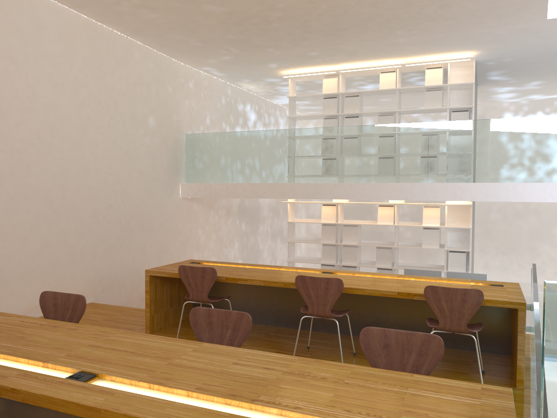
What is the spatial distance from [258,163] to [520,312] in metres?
4.44

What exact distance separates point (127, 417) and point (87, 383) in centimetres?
35

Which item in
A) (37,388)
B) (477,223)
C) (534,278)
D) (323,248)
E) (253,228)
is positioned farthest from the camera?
(477,223)

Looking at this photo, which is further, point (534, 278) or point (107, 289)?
point (107, 289)

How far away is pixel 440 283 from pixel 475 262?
757cm

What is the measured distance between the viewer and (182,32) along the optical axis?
6.18 m

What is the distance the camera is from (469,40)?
6201 millimetres

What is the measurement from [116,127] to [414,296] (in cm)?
433

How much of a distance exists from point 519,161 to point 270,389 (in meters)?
4.99

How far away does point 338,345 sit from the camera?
421 centimetres

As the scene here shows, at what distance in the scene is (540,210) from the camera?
33.7ft

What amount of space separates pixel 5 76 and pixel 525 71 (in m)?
7.41

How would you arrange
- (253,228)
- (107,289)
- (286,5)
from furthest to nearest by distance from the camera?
(253,228)
(107,289)
(286,5)

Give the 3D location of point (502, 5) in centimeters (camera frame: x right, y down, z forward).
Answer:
(240, -217, 516)

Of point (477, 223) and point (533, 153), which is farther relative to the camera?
point (477, 223)

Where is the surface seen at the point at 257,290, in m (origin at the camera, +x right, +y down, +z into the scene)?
(-0.21, 0.83, 4.87)

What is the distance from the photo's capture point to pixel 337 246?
7883mm

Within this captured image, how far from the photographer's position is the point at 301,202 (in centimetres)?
779

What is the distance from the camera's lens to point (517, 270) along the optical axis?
1047cm

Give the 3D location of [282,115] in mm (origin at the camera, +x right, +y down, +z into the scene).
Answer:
(81, -2146, 11099)

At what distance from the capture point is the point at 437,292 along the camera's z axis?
3344 mm

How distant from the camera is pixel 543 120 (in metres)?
5.59

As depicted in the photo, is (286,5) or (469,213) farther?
(469,213)
